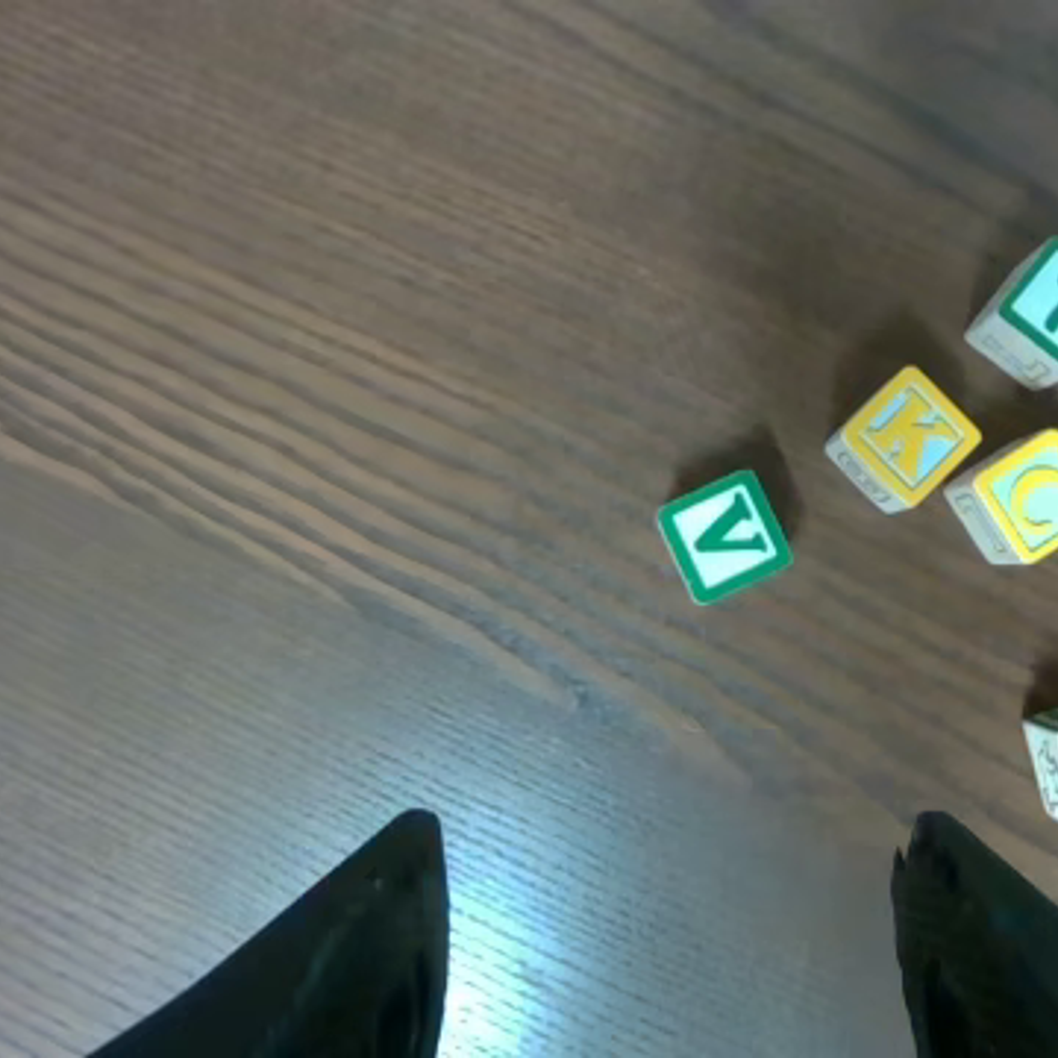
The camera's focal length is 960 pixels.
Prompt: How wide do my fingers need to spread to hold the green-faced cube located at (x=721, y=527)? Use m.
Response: About 0.031 m.

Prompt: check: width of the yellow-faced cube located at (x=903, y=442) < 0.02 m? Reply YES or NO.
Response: NO

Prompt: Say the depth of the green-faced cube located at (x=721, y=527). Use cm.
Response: Approximately 26.9 cm.

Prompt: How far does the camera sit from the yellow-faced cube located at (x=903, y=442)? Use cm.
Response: Roughly 27.1 cm from the viewpoint.

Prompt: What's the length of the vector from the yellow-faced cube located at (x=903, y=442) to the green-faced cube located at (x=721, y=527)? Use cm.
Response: Looks like 5.7 cm.

